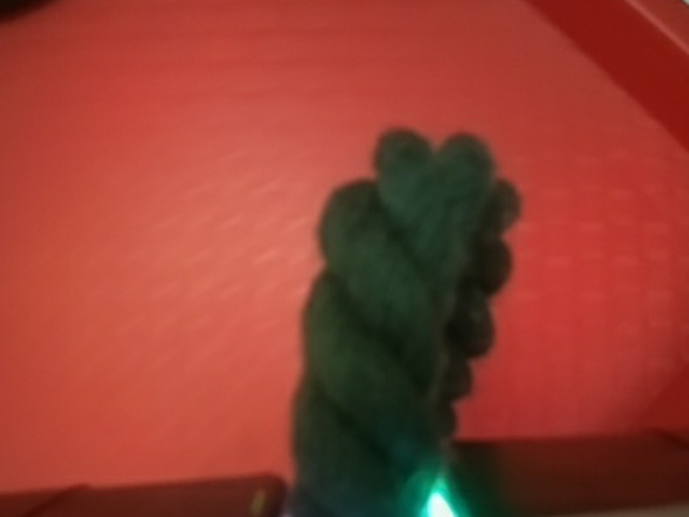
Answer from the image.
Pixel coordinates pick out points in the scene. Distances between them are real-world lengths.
Straight-line distance, the point at (70, 439) to the point at (104, 242): 5.0 centimeters.
The camera sees the point at (686, 214) at a depth of 14.1 centimeters.
distance from the point at (143, 434) to the point at (686, 214) is roughly 14.7 centimeters
The direct distance between the point at (203, 23) and the point at (665, 169) works out to 12.6 centimeters.
In camera coordinates, the point at (104, 242) has a depth of 14.7 centimeters.
